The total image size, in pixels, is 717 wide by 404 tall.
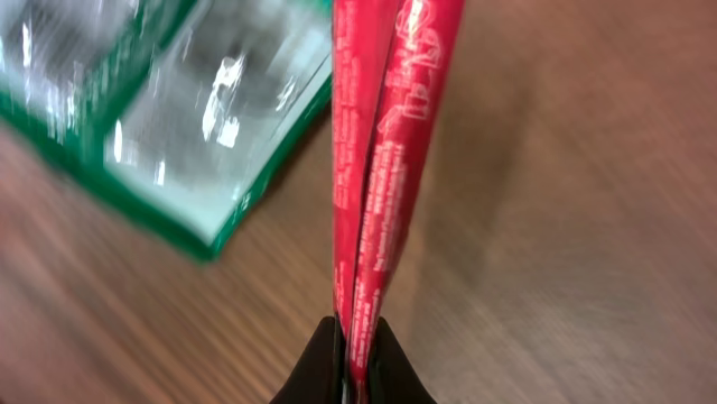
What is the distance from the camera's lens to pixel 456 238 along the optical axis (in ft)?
0.504

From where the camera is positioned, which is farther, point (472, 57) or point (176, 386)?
point (176, 386)

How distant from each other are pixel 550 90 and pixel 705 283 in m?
0.097

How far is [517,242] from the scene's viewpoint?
0.150 metres

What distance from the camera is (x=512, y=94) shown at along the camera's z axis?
0.456ft

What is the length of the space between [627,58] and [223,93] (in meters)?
0.153

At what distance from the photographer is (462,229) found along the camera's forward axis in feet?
0.500

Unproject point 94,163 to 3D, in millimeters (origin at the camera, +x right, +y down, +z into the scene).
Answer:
(-115, -17, 159)

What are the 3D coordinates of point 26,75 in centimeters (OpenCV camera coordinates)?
(-14.3, -5.4, 15.6)

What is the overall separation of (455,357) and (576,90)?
0.122m

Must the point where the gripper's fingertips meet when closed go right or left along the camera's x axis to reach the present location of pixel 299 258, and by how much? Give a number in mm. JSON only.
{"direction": "left", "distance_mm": 25}

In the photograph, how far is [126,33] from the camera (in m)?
0.147

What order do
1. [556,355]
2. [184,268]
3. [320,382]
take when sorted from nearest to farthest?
[320,382] < [556,355] < [184,268]

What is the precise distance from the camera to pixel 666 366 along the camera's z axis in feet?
0.492

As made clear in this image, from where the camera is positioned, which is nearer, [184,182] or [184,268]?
[184,182]

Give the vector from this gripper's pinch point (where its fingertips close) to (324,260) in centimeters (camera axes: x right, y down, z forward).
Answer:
(-1.4, -0.8, 7.1)

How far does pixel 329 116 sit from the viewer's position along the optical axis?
0.495ft

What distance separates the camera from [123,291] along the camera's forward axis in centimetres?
18.8

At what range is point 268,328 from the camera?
0.178 metres

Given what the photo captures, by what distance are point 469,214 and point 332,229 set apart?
5.9 centimetres

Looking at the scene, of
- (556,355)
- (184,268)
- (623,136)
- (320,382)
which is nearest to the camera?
(320,382)

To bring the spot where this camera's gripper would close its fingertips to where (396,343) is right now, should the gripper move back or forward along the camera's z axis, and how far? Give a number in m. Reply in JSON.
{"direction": "back", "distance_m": 0.019}

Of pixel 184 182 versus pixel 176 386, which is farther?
pixel 176 386

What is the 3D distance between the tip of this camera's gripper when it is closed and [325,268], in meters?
0.073

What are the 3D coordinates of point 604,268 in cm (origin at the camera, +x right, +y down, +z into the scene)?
(10.1, 2.8, 14.6)

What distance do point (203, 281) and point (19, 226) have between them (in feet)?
0.351

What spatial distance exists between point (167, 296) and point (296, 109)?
11.8 cm
